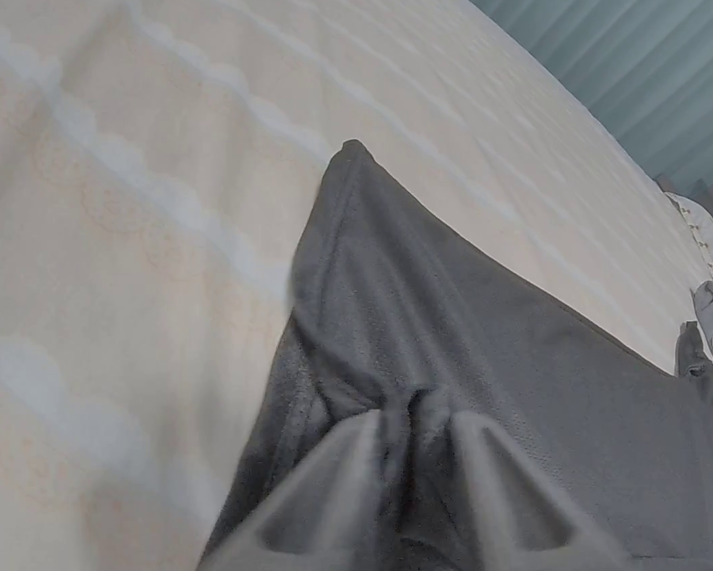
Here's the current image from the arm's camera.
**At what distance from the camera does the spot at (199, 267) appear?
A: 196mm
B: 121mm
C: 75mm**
B

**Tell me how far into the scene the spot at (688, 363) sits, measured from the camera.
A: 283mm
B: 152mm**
A

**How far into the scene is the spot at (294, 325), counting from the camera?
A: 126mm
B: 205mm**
A

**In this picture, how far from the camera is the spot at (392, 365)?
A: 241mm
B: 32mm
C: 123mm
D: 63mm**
C

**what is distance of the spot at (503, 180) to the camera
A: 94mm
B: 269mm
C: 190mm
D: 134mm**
B

